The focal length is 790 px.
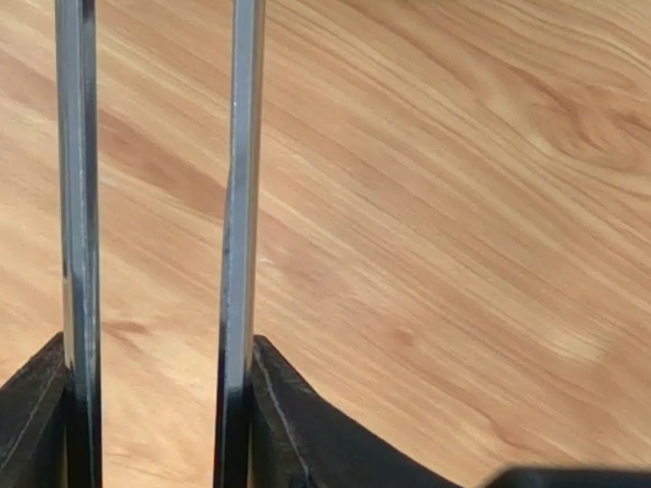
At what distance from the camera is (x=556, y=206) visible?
0.322 meters

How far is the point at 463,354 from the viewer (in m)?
0.328

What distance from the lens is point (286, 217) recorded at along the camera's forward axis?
0.306 m

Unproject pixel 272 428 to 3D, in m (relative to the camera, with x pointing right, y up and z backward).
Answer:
(-0.007, -0.022, -0.095)

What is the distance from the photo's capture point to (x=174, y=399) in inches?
12.39

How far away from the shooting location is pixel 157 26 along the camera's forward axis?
11.21 inches

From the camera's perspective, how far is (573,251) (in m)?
0.326

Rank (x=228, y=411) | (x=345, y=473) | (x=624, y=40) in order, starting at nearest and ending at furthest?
(x=345, y=473) → (x=228, y=411) → (x=624, y=40)

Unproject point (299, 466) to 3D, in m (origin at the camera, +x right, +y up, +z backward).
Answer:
(-0.003, -0.023, -0.082)

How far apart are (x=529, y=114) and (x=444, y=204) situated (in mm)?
44

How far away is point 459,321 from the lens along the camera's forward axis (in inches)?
12.82

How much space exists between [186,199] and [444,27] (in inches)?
4.44

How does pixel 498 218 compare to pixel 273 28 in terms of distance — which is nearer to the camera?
pixel 273 28

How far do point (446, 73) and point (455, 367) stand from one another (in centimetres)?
11.4

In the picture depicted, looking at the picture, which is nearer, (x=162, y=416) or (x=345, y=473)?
(x=345, y=473)

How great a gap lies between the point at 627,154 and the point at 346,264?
0.361 ft

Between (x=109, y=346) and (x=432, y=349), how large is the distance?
0.128 metres

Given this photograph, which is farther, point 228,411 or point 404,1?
point 404,1

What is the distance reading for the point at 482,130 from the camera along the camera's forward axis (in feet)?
1.022

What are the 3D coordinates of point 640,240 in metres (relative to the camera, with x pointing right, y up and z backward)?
(0.116, 0.001, -0.329)

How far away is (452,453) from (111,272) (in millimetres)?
156

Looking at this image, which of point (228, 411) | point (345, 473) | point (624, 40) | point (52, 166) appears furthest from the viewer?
point (624, 40)

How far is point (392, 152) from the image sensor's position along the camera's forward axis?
308mm
